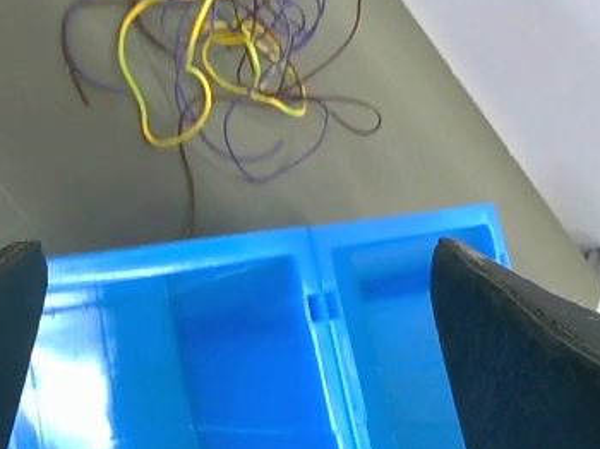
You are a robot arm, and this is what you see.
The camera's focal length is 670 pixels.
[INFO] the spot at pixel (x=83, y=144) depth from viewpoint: 36.4 centimetres
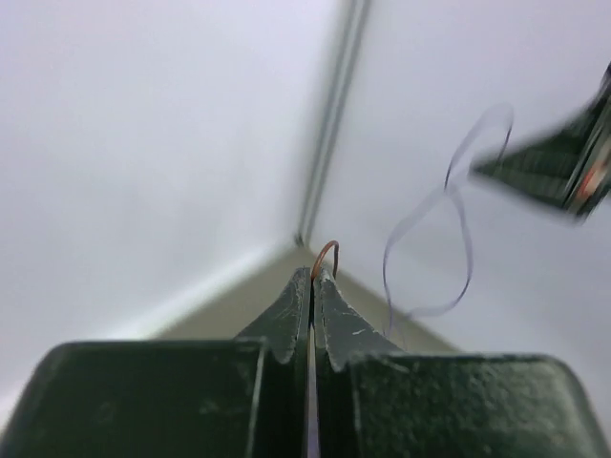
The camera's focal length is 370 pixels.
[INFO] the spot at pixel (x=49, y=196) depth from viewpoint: 37.7 centimetres
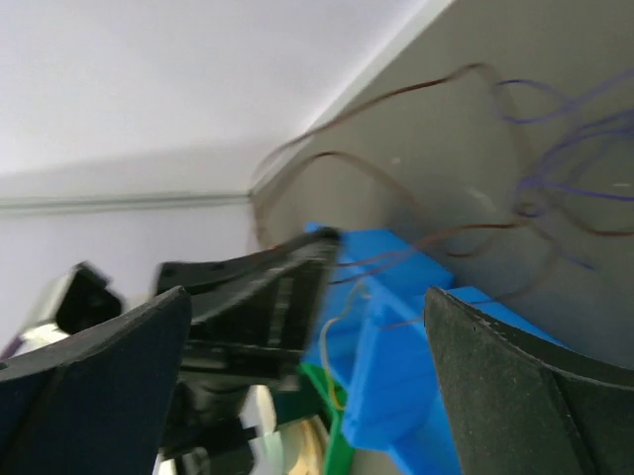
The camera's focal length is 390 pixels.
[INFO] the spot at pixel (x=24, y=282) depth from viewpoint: 81.0 centimetres
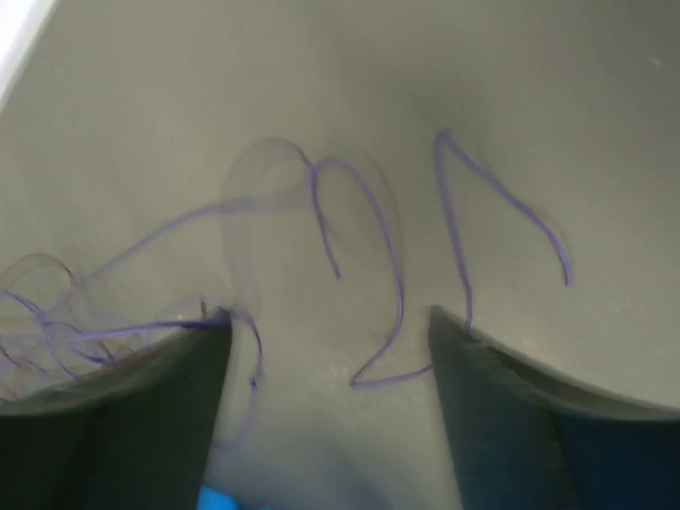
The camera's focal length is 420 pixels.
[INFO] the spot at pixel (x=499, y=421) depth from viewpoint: 8.6 centimetres
